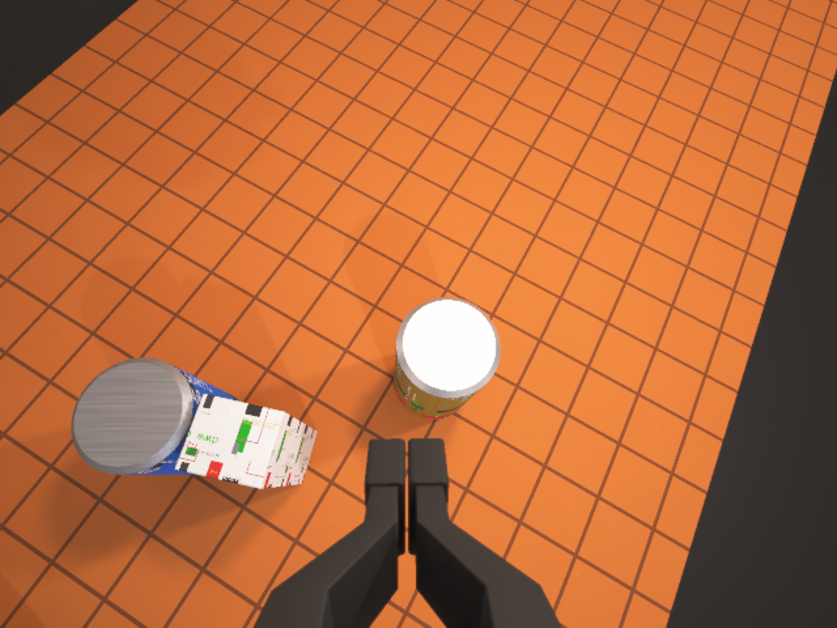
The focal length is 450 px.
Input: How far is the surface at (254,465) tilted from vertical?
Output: 90 deg
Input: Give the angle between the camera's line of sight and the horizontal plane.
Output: 70 deg
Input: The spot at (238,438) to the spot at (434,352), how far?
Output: 12 cm
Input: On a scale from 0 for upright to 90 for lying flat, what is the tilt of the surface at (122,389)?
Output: 90 deg
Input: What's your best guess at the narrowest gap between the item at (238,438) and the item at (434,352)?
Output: 7 cm
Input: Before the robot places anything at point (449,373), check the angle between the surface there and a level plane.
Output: 0 deg
